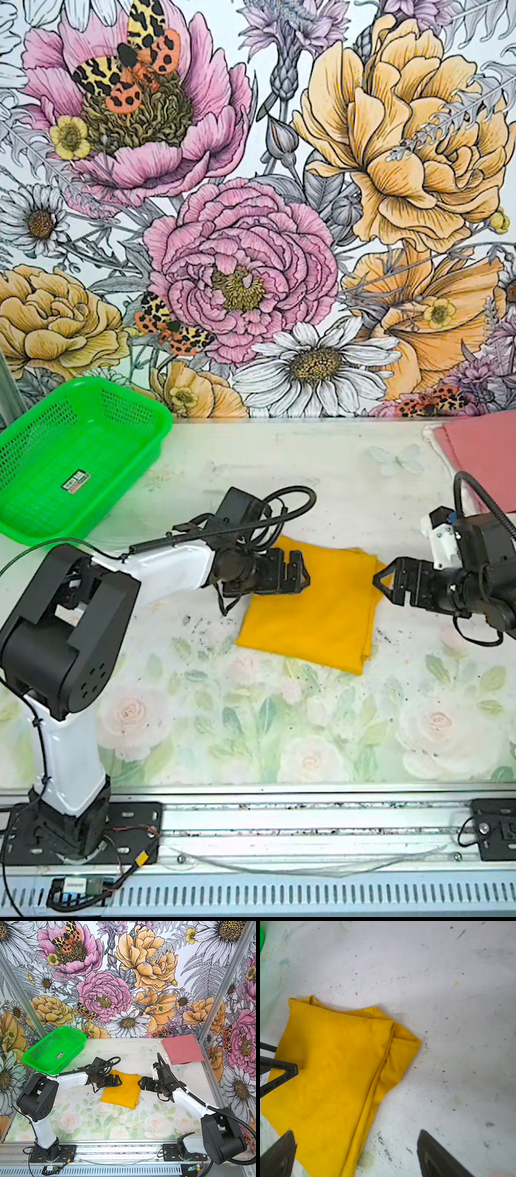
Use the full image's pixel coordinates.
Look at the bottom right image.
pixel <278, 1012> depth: 288 mm
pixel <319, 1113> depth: 182 mm
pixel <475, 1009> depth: 166 mm
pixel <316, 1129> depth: 180 mm
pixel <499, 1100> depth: 149 mm
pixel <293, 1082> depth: 200 mm
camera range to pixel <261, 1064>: 141 mm
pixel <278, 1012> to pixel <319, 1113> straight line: 252 mm
